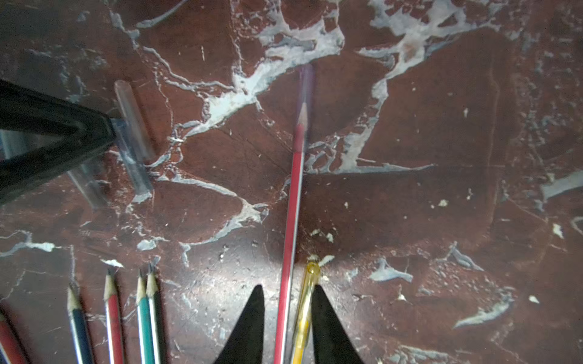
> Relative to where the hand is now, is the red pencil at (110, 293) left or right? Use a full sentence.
With the gripper as reference, the red pencil at (110, 293) sits to the left.
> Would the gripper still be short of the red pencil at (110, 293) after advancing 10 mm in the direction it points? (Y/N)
Y.
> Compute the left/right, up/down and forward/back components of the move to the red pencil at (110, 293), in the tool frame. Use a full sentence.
The fingertips will meet the red pencil at (110, 293) after a gripper-frame move of 118 mm left, 36 mm down and 26 mm forward.
